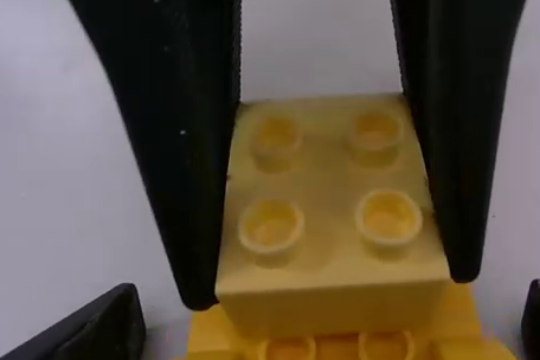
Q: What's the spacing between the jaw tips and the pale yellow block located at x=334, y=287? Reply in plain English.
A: Roughly 29 millimetres.
